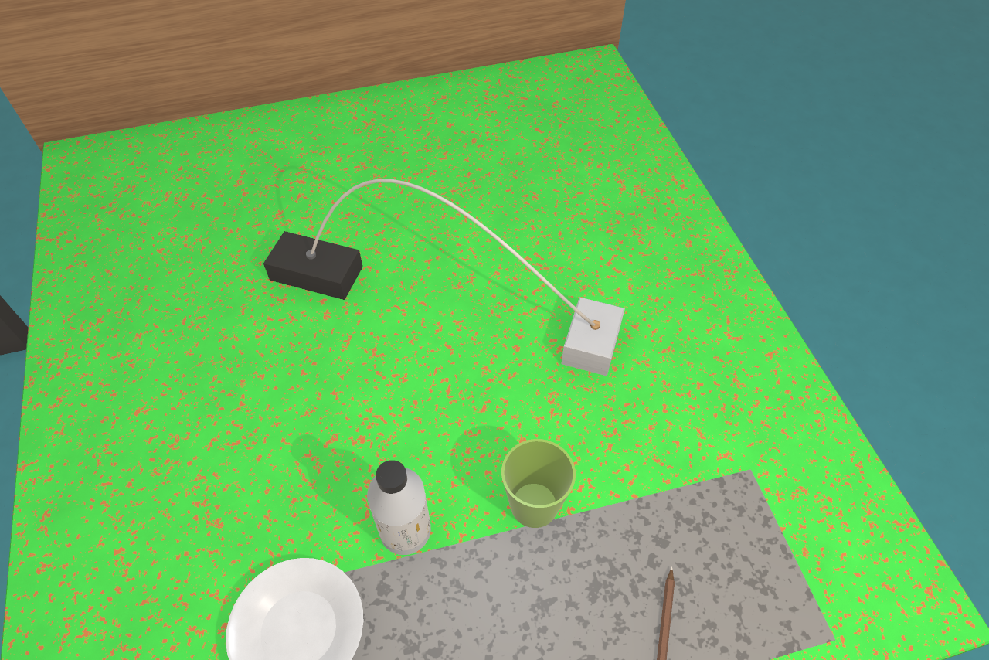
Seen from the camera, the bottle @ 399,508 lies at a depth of 74 cm.
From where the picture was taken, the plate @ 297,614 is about 79 cm away.
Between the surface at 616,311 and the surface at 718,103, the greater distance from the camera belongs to the surface at 718,103.
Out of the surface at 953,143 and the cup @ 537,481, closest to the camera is the cup @ 537,481.
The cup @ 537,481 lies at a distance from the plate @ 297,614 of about 30 cm.
